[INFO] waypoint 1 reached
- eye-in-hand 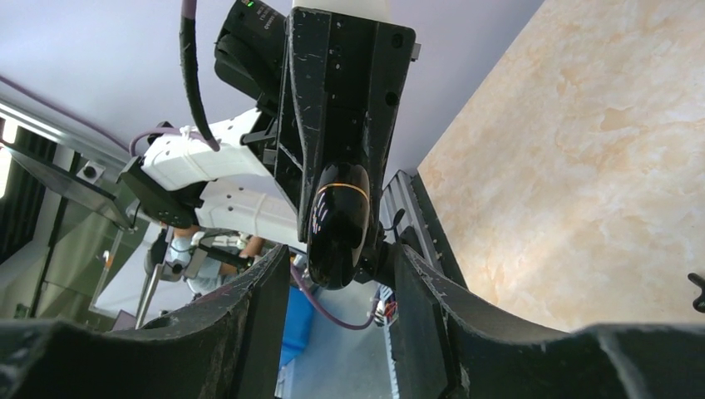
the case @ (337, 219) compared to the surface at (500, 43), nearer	The case @ (337, 219).
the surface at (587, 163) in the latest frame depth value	15 in.
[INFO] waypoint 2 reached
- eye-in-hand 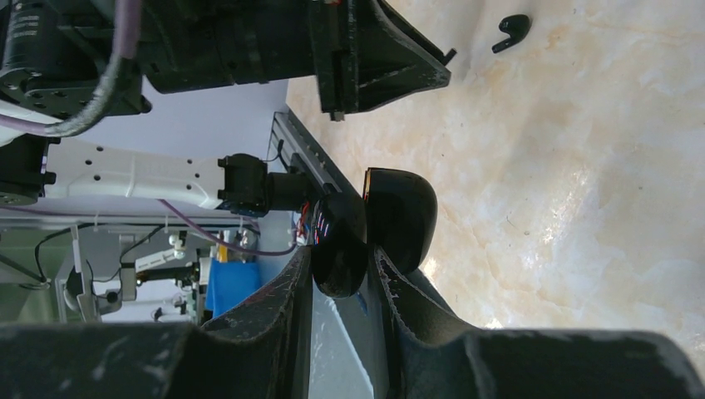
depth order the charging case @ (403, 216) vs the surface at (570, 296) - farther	The surface at (570, 296).
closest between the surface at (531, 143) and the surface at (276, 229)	The surface at (531, 143).
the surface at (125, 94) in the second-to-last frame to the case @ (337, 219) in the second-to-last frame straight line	29 in.
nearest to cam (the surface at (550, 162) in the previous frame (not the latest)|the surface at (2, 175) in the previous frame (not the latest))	The surface at (550, 162) in the previous frame (not the latest).
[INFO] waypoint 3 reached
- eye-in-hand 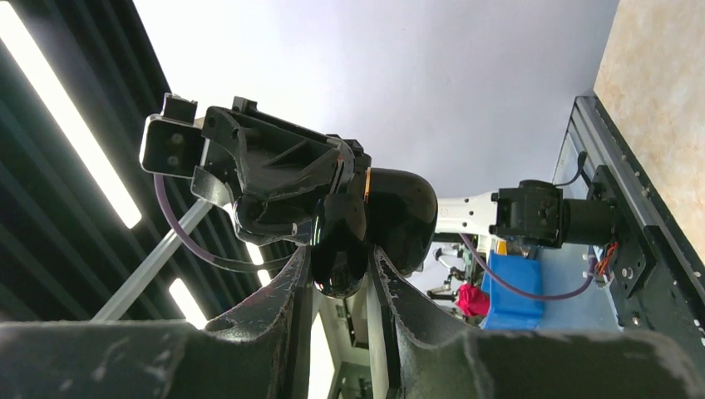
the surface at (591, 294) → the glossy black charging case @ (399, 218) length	22 in.
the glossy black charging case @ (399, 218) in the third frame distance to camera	5 in.
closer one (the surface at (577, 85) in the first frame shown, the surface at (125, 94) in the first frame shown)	The surface at (577, 85) in the first frame shown.
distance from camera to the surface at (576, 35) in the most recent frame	24 in.
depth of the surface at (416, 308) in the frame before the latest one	3 in.
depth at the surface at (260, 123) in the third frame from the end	14 in.
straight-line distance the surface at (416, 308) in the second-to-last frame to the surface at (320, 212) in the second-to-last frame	2 in.
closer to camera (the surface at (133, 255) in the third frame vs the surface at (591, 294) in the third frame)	The surface at (591, 294) in the third frame.
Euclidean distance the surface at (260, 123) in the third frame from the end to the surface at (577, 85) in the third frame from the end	15 in.
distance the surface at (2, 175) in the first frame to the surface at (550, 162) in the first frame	175 in.
